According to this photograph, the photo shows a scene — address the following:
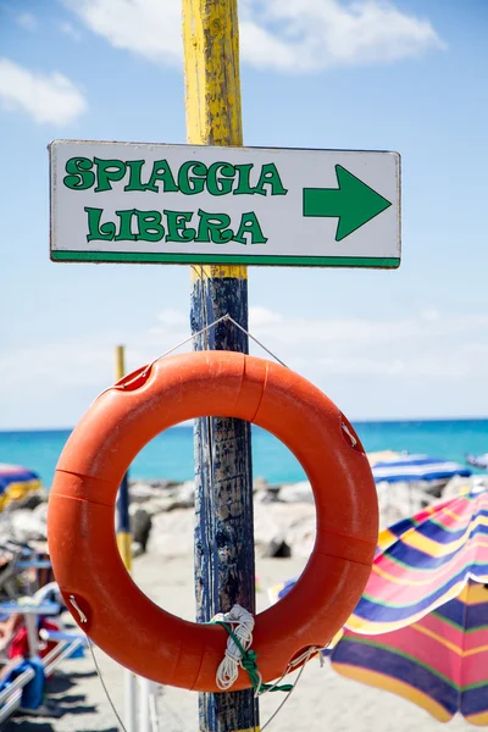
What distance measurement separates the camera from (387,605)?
156 inches

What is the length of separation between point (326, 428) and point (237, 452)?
10.6 inches

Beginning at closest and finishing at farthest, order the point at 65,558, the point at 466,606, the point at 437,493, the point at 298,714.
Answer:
the point at 65,558, the point at 466,606, the point at 298,714, the point at 437,493

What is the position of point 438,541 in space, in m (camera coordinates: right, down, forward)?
(0.99, 0.89, 4.21)

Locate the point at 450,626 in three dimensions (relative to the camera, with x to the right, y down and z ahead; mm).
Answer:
(1040, 1310, 4160)

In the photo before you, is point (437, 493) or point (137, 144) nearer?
point (137, 144)

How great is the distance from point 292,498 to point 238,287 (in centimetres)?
1683

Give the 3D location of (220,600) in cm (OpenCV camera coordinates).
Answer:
(-7, 66, 233)

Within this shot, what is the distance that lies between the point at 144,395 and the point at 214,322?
30 centimetres

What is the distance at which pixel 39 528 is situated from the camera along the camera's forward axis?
1344 cm

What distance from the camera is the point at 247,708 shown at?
7.64 ft

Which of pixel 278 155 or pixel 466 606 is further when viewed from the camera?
pixel 466 606

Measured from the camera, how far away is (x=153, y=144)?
2240 mm

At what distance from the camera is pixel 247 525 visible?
238cm

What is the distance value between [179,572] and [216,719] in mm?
10064

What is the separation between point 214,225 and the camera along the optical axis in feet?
7.41

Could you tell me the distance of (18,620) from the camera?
6910mm

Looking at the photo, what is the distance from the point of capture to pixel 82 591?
213 cm

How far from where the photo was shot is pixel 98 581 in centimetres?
213

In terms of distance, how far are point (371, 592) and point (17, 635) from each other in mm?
3778

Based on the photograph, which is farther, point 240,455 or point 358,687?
point 358,687

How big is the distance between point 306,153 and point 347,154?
0.38 feet

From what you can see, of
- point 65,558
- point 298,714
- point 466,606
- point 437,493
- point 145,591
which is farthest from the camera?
point 437,493
